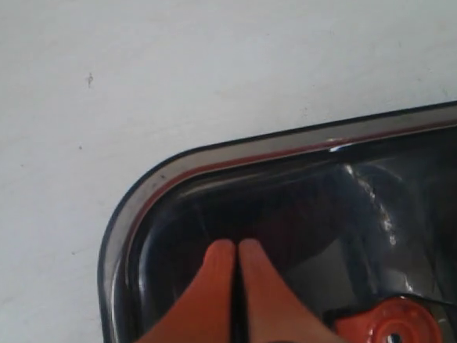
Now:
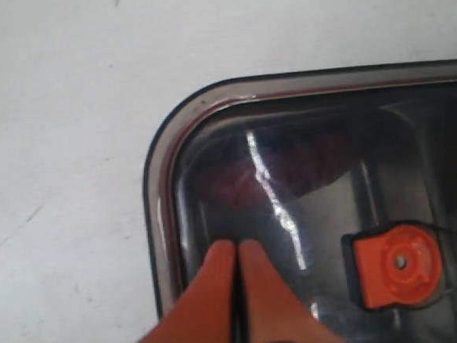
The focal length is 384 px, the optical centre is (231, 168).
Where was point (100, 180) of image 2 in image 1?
[63, 279]
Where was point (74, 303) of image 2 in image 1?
out of view
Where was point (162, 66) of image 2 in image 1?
[137, 146]
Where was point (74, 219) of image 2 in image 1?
[30, 329]
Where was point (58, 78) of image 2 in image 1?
[20, 163]
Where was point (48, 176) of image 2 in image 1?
[1, 277]
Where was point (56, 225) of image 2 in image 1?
[8, 337]
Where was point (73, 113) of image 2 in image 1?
[35, 201]
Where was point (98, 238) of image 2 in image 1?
out of view
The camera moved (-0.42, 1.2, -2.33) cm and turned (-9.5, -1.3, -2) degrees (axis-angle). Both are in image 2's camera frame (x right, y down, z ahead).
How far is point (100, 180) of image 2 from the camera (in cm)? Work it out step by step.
Match in image 1: (63, 279)
Lens distortion: small
Corrected for the turn = (63, 279) rotated by (9.5, 1.3, 2) degrees = (76, 206)
Shift in y = 206 - 180 = 26 px
Pixels from centre = 206 - 168 = 38 px
Depth = (focal length * move down - pixels from centre * move ahead) / shift = (384 * 1.2 - 38 * (-2.33)) / 26 = (460.8 - (-88.54)) / 26 = 549.34 / 26 = 21.1 cm
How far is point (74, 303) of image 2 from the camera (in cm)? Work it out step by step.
Match in image 1: out of view, so can't triangulate
Estimated depth: about 21.7 cm
